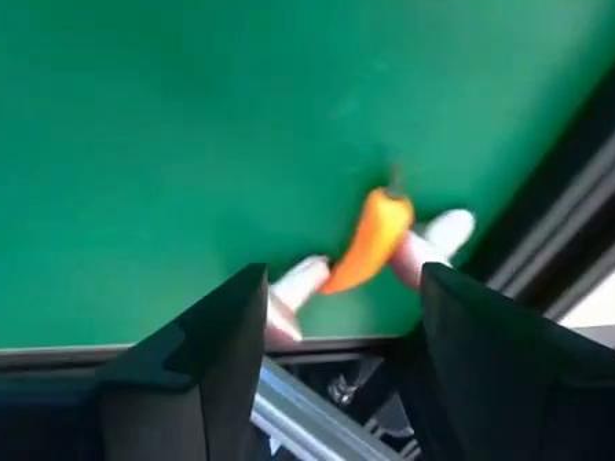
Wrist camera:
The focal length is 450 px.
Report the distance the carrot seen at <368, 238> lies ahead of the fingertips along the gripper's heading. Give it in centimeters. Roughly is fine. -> 5
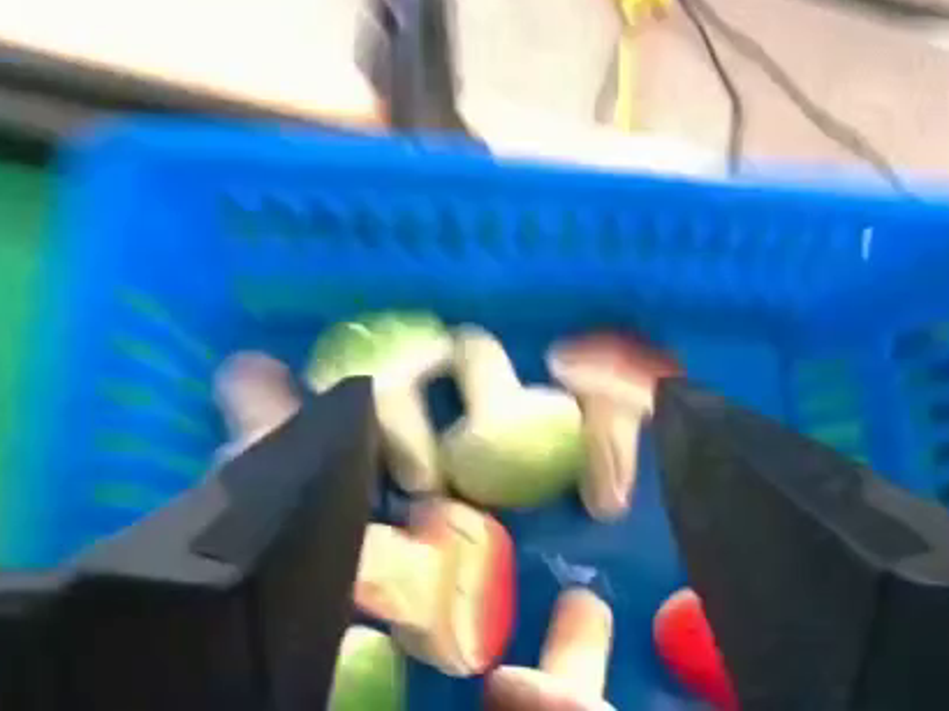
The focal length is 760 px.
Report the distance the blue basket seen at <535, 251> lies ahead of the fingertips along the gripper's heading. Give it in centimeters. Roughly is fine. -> 3
